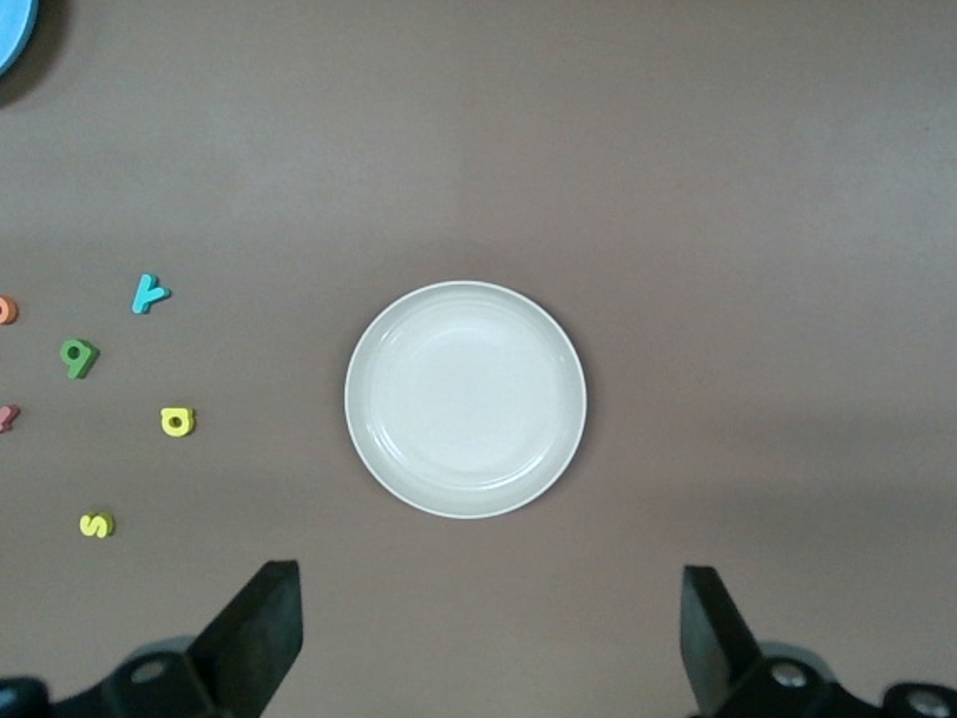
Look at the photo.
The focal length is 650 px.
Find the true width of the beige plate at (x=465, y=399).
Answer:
201mm
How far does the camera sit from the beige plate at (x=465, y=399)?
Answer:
552mm
